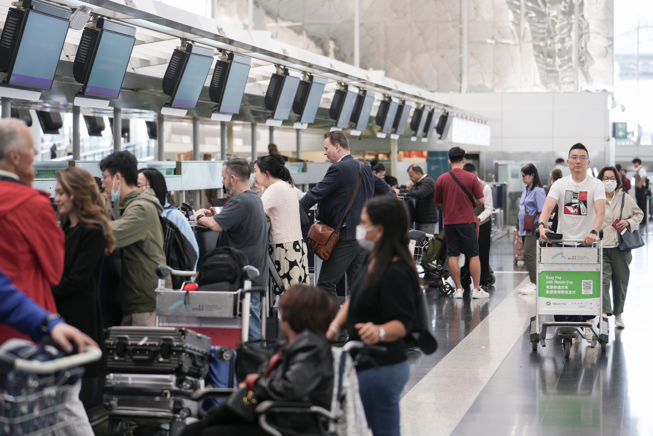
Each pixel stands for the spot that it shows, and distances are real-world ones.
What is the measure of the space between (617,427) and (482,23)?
130 feet

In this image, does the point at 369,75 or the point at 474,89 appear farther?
the point at 474,89

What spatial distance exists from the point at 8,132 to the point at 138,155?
3848 cm

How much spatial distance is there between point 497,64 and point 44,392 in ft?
139

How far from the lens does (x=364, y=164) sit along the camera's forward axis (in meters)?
11.8

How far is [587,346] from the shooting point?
39.2 feet

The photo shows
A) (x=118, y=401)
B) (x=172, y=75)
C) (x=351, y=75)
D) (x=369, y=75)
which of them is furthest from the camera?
(x=369, y=75)

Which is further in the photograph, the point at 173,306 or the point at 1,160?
the point at 173,306

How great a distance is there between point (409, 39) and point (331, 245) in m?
36.8

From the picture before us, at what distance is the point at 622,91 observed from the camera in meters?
60.0

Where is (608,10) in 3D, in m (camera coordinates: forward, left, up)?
(46.72, -9.52, 6.99)

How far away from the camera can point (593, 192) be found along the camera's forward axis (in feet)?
37.9

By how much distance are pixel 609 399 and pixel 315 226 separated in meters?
3.11

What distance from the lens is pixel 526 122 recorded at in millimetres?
43219

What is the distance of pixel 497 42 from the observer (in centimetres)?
4641

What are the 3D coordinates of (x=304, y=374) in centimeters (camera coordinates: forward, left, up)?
(483, 8, -55)

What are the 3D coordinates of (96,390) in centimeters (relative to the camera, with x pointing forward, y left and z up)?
(767, 127, -95)

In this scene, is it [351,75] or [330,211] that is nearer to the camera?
[330,211]

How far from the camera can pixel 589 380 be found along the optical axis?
985 cm

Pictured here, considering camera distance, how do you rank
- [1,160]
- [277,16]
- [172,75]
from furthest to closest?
[277,16] → [172,75] → [1,160]

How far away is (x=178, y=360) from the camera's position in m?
6.49

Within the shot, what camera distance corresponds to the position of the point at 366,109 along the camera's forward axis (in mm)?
24625

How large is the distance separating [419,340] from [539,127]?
38023mm
